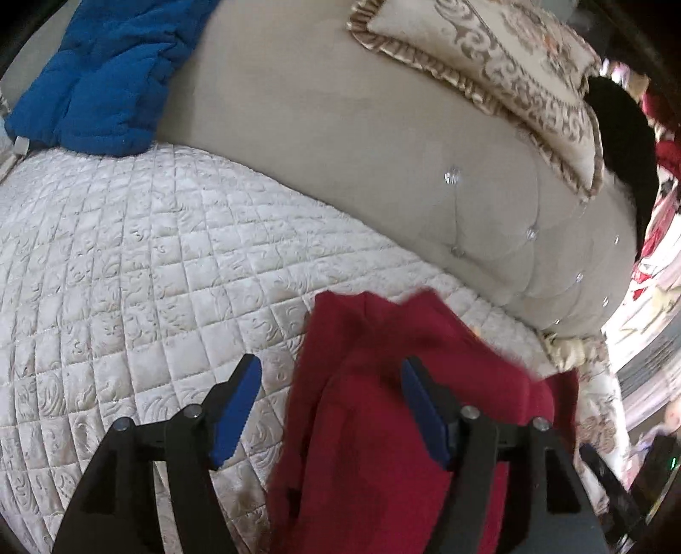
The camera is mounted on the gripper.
(1) Is the beige tufted headboard @ (362, 141) less than 500 mm out from the lens? True or false?
Solution: True
(2) Which one is deeper in the image, the quilt @ (127, 264) or the surface at (539, 202)?
Solution: surface at (539, 202)
(3) Tell me how far into the scene the surface at (226, 428) sits, measured from the camera. (Unit: millimeters) Just the number.
Solution: 72
(4) Distance, the beige tufted headboard @ (362, 141) to the quilt @ (127, 264)? (Unit: millimeters) Just the number.
Solution: 312
(5) Which is farther from the spot the photo was taken from, the surface at (473, 148) or the surface at (162, 318)?
Solution: surface at (473, 148)
